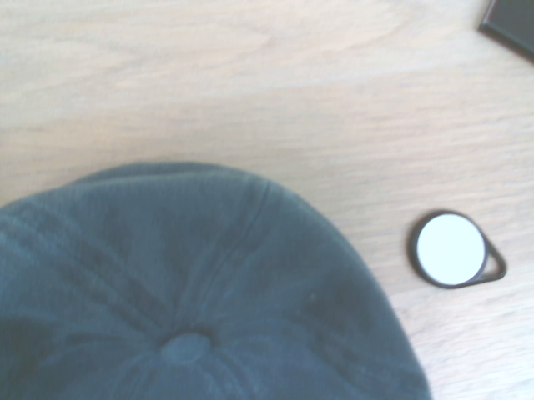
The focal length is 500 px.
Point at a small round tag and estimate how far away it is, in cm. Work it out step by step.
Pixel: (450, 249)
Endpoints: (421, 217), (475, 284)
Apparent span = sqrt((475 - 421)^2 + (284 - 217)^2) = 86 px
Physical span: about 3.6 cm
Depth = focal length * physical span / apparent span = 500 * 3.6 / 86 = 20.9 cm
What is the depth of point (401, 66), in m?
0.226
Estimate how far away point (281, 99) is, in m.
0.217
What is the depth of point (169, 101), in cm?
21.0
